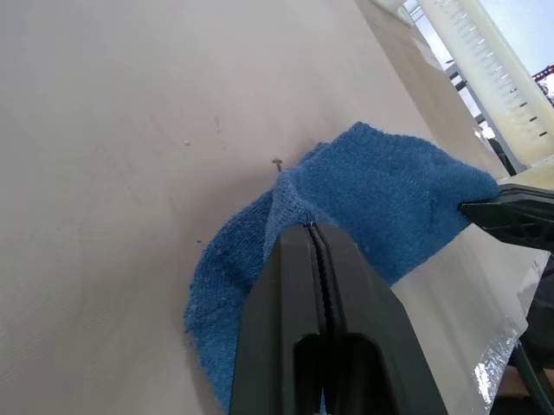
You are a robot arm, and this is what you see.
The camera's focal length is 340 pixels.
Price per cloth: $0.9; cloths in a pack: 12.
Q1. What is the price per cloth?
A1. Each cloth costs $0.9.

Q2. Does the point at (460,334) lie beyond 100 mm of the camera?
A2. Yep.

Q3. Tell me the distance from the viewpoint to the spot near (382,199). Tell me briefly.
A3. Around 169 mm.

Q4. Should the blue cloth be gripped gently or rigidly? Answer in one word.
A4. Gently

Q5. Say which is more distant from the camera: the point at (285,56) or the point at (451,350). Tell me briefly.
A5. That would be the point at (285,56).

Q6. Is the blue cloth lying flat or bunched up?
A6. Bunched up and partly folded

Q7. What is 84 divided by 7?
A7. It is 12

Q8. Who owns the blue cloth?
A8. The photo doesn't show who owns it.

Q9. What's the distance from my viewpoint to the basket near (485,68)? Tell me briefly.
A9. About 368 mm from the camera.

